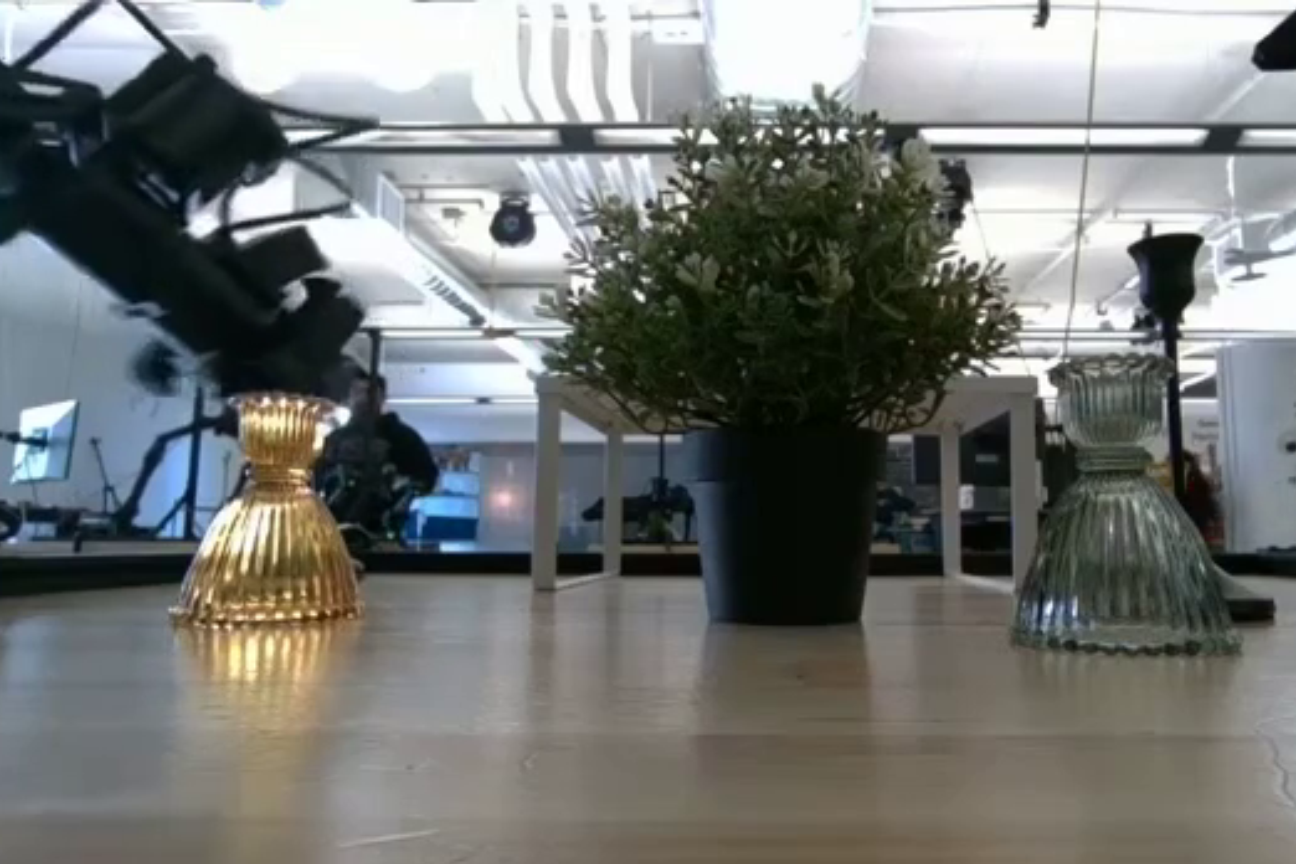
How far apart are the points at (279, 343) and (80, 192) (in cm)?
11.6
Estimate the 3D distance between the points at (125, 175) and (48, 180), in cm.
3.3
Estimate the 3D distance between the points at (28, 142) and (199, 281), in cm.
10.0
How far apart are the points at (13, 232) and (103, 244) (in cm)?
3.5
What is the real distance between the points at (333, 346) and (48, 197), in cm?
14.6
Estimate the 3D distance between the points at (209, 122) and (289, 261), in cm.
9.0
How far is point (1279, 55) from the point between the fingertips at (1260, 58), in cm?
1.0
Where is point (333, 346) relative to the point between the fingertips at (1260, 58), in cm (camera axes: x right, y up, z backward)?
-50.9, -14.4, -5.1
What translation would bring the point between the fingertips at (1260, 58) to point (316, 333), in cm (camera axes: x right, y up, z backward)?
-51.4, -13.8, -4.2
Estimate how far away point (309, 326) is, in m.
0.464
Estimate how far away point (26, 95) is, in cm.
40.6
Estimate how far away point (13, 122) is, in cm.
41.0
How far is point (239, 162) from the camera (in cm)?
48.1
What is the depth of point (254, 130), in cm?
47.9
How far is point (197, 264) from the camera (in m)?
0.468
